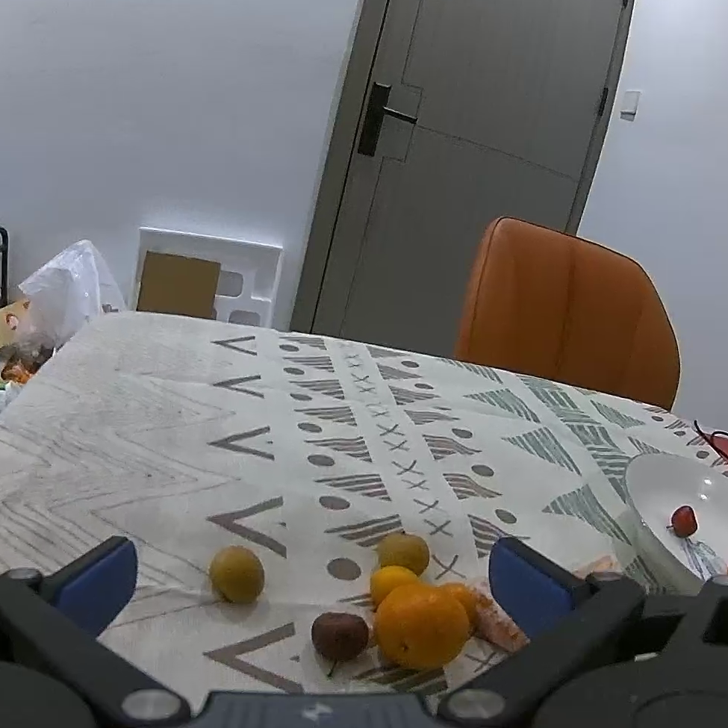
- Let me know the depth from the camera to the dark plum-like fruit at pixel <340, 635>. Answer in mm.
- approx. 234 millimeters
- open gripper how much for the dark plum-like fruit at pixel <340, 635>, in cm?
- approx. 2.6 centimeters
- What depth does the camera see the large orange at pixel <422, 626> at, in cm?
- approx. 23.1 centimeters
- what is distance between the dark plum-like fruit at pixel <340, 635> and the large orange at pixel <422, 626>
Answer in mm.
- approx. 37 millimeters
